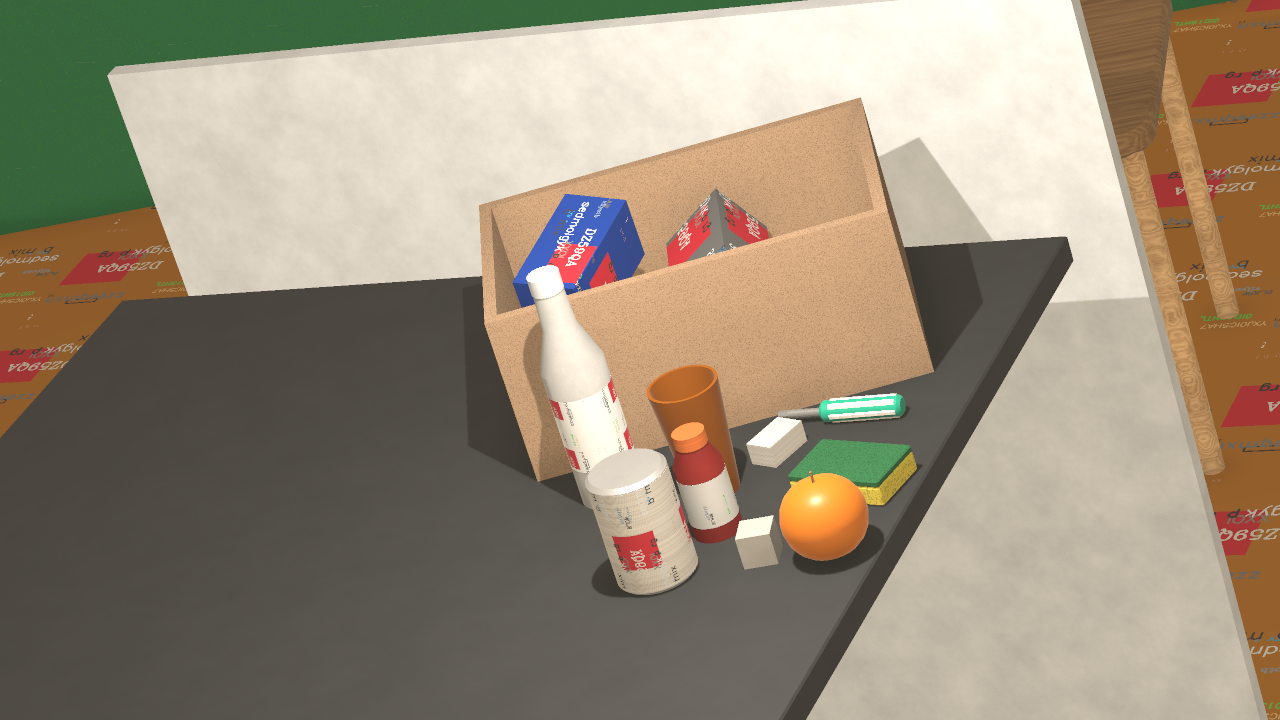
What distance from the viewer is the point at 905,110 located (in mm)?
4563

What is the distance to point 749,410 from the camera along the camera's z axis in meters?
4.254

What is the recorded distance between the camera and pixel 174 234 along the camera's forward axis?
196.76 inches

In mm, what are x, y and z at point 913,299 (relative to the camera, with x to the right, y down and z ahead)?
(250, -55, 4224)

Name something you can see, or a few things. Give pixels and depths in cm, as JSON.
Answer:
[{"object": "block", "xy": [759, 542], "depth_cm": 400.9}, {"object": "screwdriver", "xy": [853, 408], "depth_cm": 419.3}]

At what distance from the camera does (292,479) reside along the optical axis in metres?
4.421

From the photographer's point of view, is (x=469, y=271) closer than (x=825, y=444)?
No

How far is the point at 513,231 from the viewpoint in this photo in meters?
4.435

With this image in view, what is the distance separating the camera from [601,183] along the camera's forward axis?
14.491 feet

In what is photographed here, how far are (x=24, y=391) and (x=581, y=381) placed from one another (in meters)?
2.612

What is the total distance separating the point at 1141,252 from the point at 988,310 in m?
0.298

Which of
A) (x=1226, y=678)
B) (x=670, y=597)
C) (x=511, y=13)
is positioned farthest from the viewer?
(x=511, y=13)

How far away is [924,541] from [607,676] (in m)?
0.966

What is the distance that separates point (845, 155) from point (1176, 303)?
1.046m

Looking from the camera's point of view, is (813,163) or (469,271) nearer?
(813,163)

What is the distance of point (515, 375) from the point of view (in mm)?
4226

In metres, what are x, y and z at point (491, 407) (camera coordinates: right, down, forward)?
(-0.143, 0.046, 4.435)

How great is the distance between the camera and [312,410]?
4.539 m
